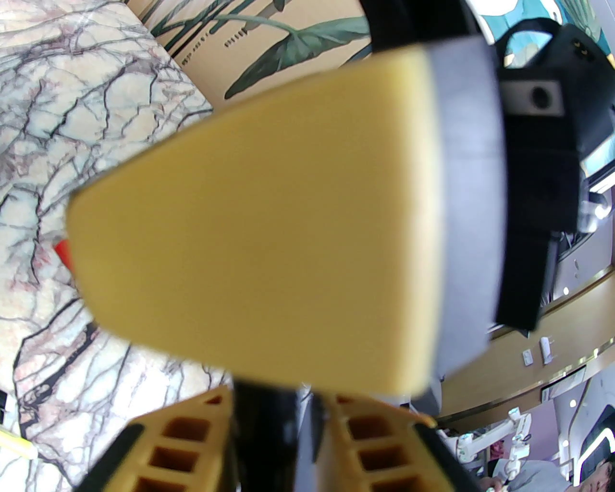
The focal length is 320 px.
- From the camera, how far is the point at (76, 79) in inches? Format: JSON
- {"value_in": 13}
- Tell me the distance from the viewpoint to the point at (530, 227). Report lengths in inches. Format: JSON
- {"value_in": 2}
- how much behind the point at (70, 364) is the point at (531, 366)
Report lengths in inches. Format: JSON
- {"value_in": 77}
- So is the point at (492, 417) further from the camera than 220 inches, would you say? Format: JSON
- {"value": false}
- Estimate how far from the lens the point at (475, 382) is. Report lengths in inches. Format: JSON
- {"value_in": 99}
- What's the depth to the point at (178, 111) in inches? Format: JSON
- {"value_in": 19}
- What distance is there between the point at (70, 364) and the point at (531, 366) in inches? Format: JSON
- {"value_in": 138}
